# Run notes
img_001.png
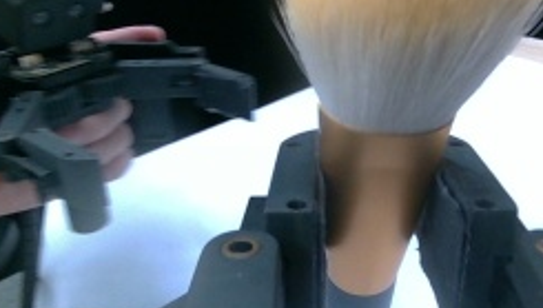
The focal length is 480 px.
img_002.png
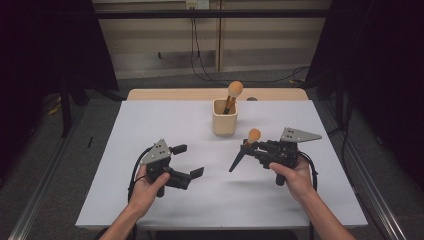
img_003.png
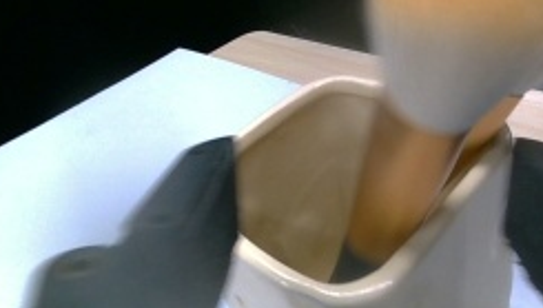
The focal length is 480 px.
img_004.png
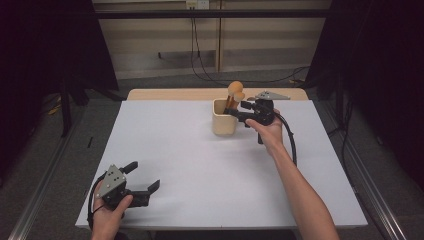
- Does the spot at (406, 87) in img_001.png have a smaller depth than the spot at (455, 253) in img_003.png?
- yes
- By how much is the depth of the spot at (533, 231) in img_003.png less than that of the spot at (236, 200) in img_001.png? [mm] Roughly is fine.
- 335mm
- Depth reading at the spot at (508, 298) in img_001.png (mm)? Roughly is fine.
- 68mm
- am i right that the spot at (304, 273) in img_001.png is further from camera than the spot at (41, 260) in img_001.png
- no
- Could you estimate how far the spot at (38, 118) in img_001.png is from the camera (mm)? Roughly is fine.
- 229mm
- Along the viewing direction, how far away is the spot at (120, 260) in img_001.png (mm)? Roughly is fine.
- 395mm
